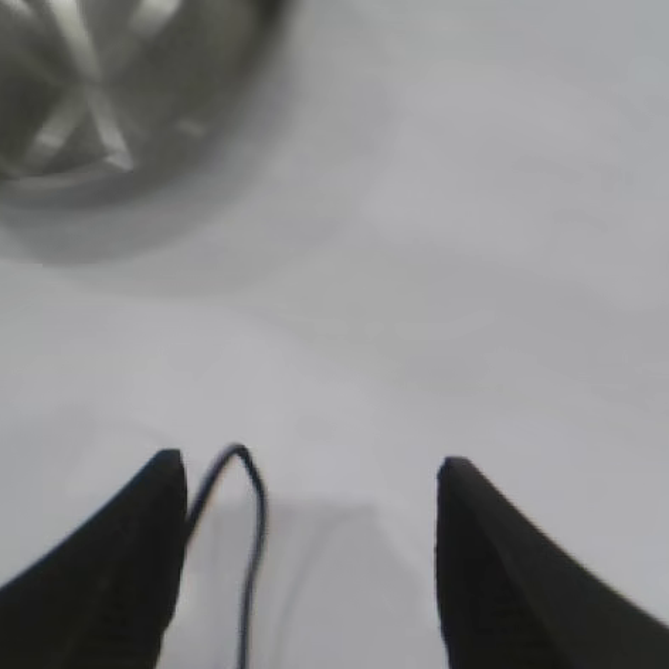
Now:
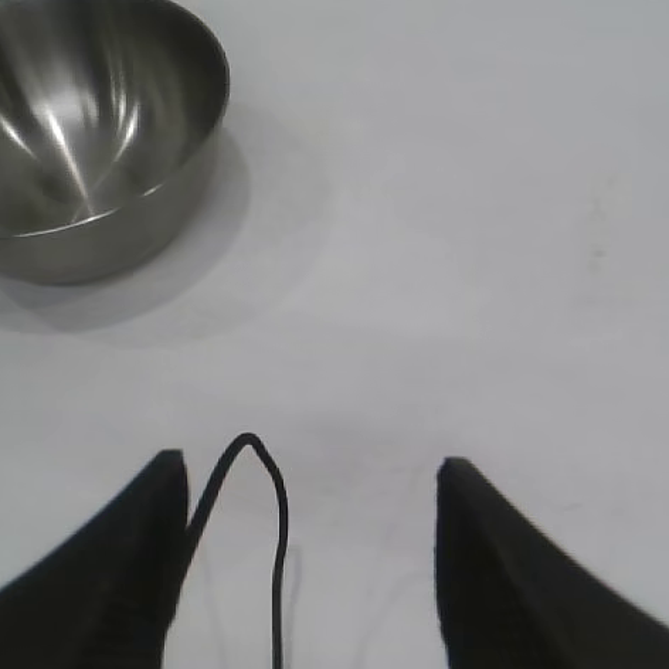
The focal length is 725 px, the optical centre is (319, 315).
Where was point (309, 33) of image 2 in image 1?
out of view
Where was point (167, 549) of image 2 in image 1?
on the gripper
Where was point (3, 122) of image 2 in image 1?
out of view
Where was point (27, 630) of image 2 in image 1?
on the gripper
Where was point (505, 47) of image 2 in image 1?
out of view
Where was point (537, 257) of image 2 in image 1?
[607, 263]
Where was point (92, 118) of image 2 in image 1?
out of view
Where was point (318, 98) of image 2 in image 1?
out of view
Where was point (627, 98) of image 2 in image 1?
out of view
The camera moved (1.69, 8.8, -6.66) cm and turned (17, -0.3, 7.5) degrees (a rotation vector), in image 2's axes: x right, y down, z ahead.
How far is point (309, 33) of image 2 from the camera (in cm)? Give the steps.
Same point in image 1: out of view, so can't triangulate
Estimated depth ~ 51.5 cm
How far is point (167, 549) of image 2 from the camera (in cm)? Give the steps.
Same point in image 1: it moves with the camera, so can't triangulate
Estimated depth ~ 10.4 cm
